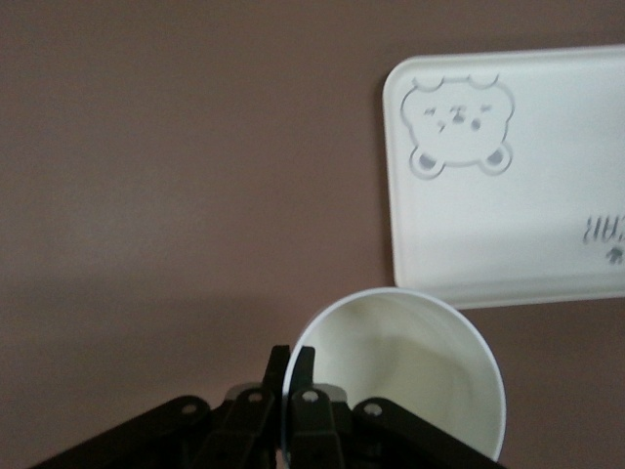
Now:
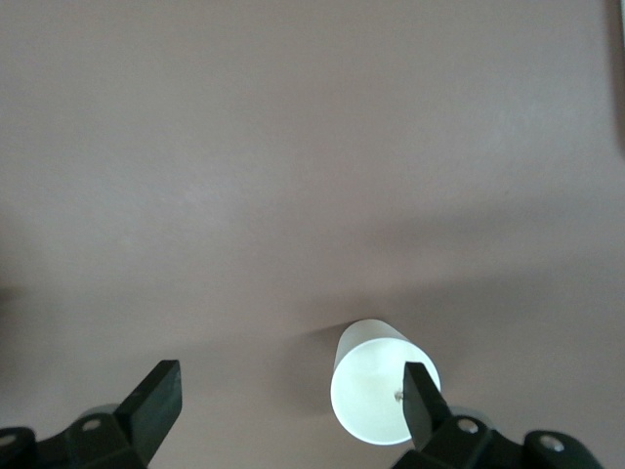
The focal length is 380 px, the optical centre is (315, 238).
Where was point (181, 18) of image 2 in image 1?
out of view
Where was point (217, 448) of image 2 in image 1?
out of view
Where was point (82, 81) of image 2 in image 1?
out of view
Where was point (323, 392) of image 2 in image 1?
out of view
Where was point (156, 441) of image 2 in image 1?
on the gripper
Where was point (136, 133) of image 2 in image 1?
out of view
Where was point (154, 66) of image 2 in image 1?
out of view
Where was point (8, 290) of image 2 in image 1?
out of view
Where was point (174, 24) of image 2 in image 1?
out of view
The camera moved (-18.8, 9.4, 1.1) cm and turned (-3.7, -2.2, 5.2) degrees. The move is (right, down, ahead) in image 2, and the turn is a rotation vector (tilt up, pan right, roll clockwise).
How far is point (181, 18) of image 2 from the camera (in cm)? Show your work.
In image 1: out of view, so can't triangulate
Depth ≈ 32.4 cm
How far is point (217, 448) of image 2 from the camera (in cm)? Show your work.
In image 1: out of view, so can't triangulate
Depth ≈ 35.4 cm
